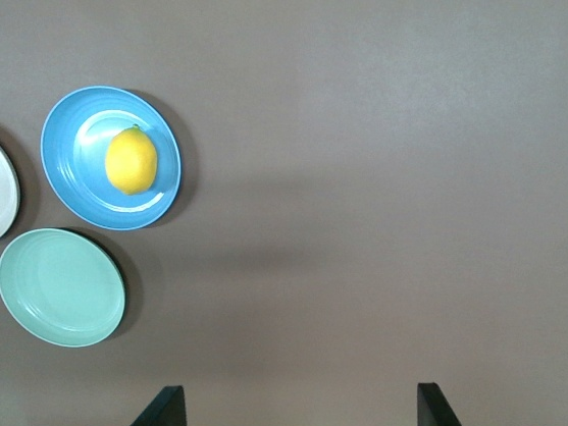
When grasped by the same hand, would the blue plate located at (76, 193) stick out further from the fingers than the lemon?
yes
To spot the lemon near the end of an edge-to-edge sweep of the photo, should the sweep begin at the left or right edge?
right
